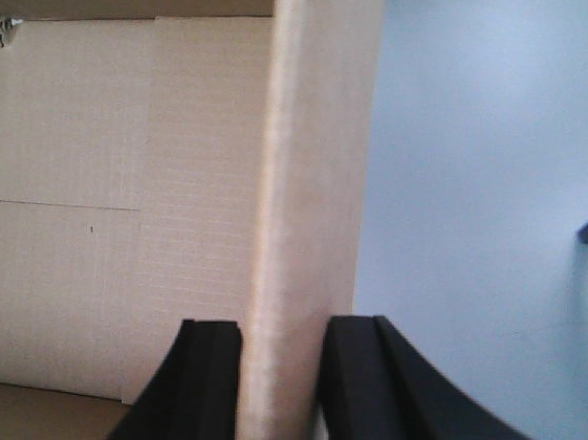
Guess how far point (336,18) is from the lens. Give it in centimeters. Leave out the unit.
11

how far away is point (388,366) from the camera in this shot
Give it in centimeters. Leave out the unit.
9

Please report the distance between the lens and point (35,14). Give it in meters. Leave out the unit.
0.35

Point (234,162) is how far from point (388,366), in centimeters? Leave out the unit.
24

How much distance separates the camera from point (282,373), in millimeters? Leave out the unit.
87

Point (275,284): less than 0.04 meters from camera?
No.

